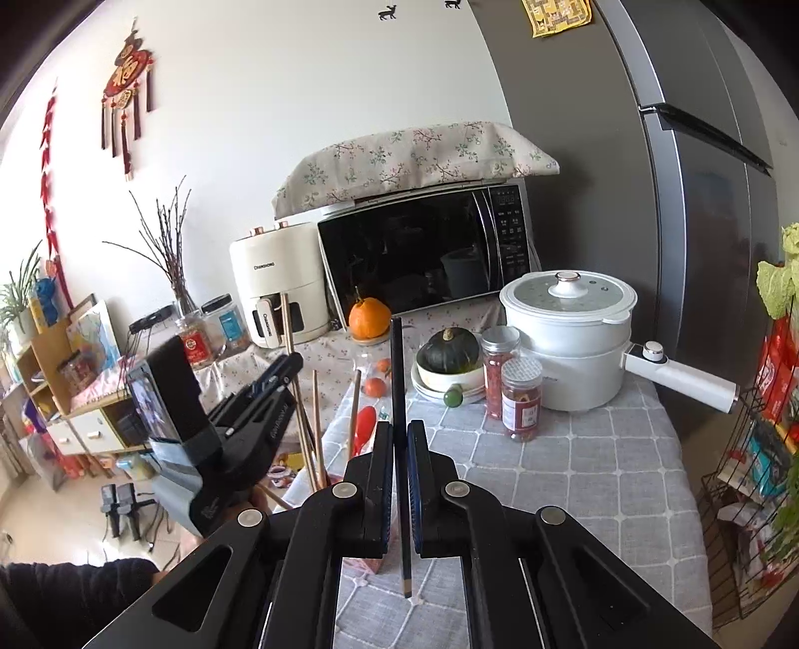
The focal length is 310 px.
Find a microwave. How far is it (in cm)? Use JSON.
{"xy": [424, 250], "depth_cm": 62.2}
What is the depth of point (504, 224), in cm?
59.9
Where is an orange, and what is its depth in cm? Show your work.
Pixel: (368, 319)
Opposite edges: (369, 297), (369, 340)
Size in pixels = 340 - 297 = 43 px
True size ~ 7.9 cm
Depth = focal length * true size / size in pixels = 310 * 7.9 / 43 = 57.0 cm
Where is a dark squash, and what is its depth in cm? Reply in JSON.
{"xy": [447, 352], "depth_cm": 52.9}
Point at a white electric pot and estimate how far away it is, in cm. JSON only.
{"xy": [569, 340], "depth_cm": 37.7}
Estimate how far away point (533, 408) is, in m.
0.395
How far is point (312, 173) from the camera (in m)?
0.501
